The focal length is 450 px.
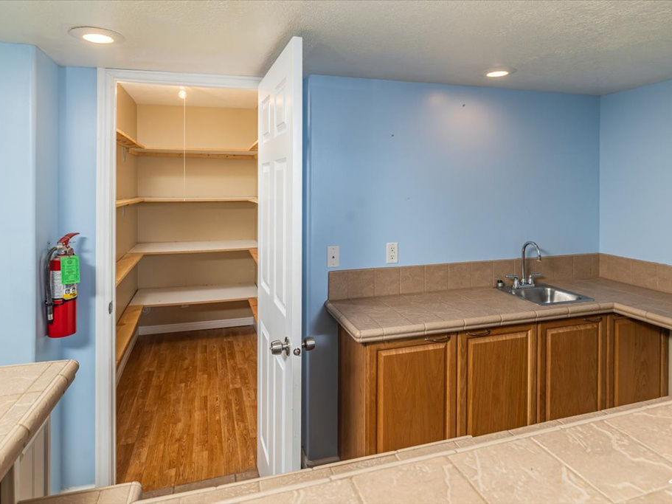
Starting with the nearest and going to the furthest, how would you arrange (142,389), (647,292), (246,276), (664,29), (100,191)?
(664,29)
(100,191)
(647,292)
(142,389)
(246,276)

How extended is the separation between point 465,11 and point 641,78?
1612 mm

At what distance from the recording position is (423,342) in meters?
2.10

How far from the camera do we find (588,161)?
303cm

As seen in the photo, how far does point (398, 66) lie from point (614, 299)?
66.3 inches

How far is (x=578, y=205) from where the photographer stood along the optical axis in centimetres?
302

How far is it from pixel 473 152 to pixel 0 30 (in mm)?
2354

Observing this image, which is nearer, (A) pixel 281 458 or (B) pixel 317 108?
(A) pixel 281 458

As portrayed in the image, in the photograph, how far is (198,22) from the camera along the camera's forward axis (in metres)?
1.59

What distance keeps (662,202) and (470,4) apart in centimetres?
198

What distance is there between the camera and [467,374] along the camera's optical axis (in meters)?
2.18

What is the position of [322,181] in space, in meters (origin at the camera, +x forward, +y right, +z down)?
(2.42, -0.07, -0.38)

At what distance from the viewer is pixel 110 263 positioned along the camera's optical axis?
2.23 meters

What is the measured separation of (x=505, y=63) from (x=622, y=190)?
4.44 ft

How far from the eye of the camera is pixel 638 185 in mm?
2824

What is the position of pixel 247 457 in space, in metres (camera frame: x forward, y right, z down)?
(2.60, -0.51, 1.18)

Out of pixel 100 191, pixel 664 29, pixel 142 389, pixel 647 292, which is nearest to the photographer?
pixel 664 29

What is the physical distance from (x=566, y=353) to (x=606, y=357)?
0.87 feet

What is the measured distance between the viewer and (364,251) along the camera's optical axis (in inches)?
99.8

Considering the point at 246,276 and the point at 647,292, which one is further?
the point at 246,276

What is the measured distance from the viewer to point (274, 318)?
1.99 m

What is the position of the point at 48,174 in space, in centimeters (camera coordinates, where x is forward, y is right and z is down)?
(199, -129, -35)
